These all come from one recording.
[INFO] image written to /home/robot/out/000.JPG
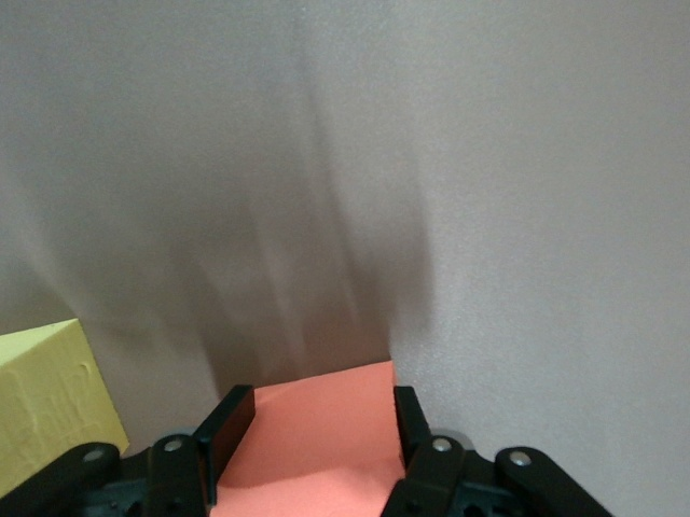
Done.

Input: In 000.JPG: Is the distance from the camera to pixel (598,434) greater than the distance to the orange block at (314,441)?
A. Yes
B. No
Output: A
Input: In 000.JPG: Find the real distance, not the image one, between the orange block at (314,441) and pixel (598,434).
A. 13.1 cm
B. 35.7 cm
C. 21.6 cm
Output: A
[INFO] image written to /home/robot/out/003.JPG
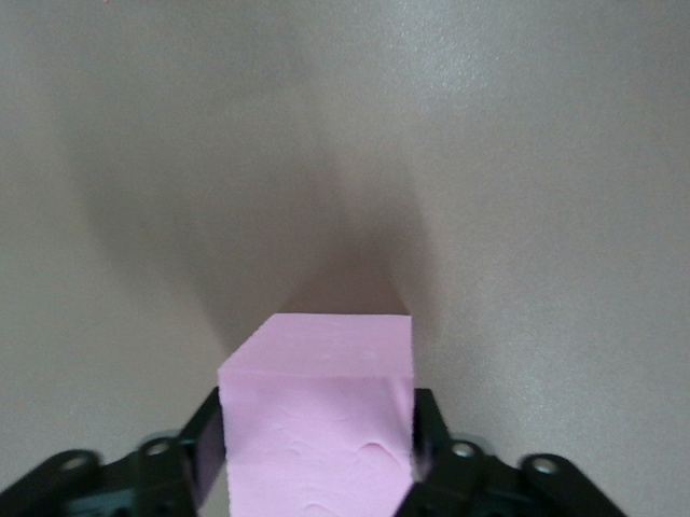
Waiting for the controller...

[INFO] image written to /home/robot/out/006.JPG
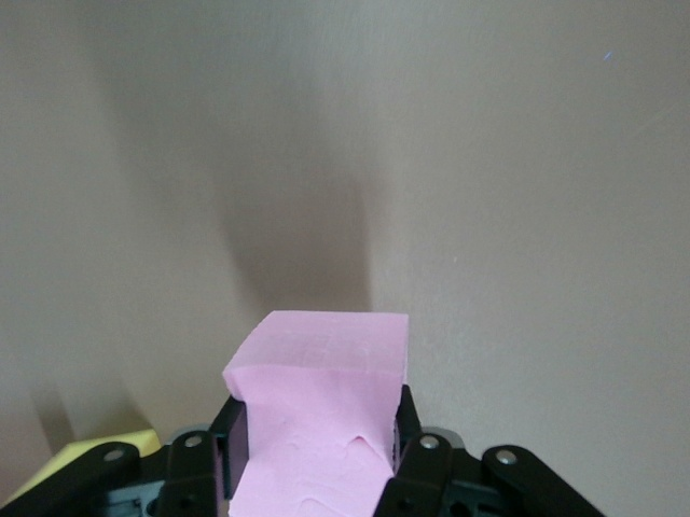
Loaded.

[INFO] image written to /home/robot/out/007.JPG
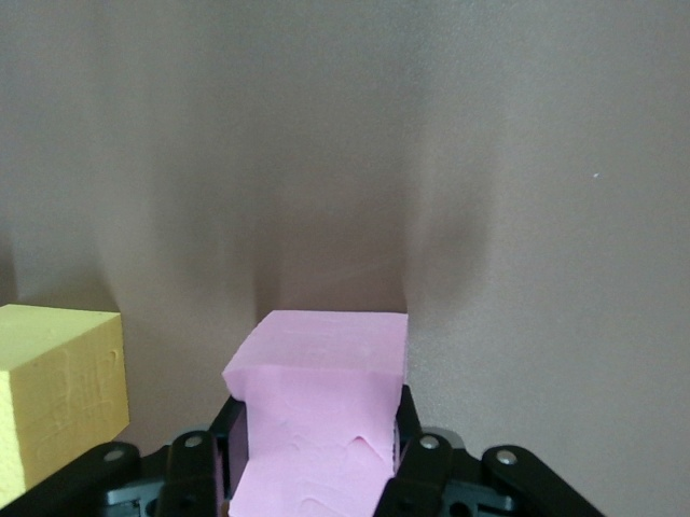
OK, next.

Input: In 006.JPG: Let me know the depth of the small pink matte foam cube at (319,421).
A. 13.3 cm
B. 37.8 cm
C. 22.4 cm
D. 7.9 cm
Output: A
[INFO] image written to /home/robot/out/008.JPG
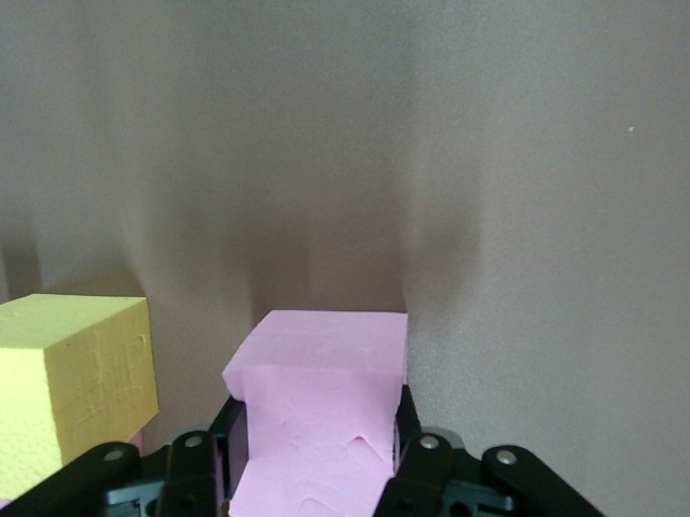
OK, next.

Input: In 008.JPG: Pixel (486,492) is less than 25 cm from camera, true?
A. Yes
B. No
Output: A
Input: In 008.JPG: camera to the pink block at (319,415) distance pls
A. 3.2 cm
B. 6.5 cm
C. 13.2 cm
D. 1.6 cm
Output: C
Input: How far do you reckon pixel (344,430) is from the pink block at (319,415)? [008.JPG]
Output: 0.9 cm.
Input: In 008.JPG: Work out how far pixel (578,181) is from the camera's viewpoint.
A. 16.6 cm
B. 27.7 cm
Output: A
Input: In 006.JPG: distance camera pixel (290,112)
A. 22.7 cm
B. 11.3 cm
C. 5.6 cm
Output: A
